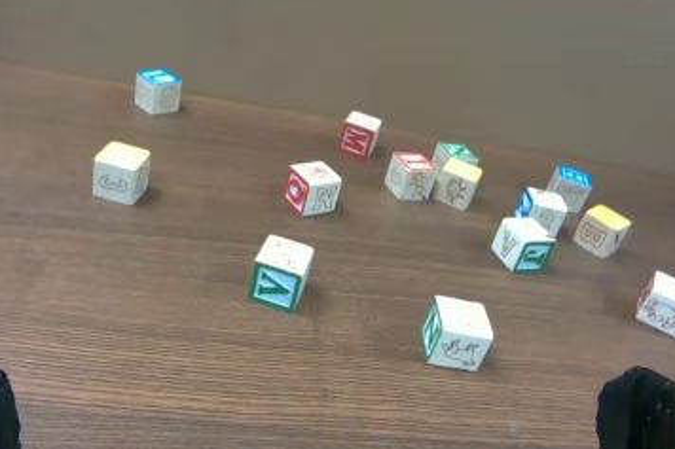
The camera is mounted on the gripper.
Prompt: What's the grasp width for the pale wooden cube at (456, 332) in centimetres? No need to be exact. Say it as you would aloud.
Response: Four centimetres

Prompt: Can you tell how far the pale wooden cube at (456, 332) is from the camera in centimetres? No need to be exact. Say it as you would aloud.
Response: Thirty-four centimetres

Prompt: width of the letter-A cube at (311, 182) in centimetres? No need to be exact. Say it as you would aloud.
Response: Four centimetres

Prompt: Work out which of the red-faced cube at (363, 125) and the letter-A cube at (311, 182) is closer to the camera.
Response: The letter-A cube

